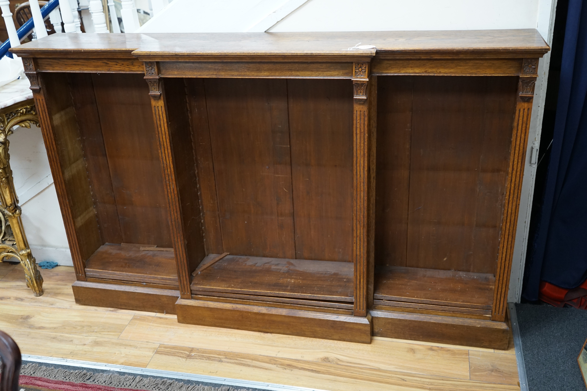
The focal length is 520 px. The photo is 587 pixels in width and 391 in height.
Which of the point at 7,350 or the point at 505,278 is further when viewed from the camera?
the point at 505,278

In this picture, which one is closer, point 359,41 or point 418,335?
point 359,41

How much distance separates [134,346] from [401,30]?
1880 millimetres

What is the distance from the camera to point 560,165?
2.32m

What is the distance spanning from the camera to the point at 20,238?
2.77 m

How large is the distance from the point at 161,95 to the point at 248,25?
515mm

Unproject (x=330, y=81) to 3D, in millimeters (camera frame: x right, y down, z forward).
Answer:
(162, -501, 2285)

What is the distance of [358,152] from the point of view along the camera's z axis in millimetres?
2086

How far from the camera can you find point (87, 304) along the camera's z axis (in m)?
2.78

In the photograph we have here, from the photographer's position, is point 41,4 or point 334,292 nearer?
point 334,292

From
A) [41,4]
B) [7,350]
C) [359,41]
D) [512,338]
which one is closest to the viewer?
[7,350]

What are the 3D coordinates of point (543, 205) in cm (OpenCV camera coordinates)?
(115, 5, 240)

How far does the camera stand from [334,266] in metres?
2.62

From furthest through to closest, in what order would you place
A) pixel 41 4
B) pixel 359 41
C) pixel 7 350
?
pixel 41 4 > pixel 359 41 > pixel 7 350

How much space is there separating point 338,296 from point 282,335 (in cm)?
34

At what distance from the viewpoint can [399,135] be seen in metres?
2.31

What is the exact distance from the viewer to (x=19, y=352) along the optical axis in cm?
114

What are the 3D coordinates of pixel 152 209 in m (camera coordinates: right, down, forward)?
(-0.75, 0.08, 2.79)

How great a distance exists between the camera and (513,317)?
98.7 inches

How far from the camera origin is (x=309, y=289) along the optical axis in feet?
8.07

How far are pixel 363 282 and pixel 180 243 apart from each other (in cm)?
88

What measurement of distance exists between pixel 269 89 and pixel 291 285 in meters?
0.93

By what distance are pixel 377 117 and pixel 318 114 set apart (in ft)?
0.87
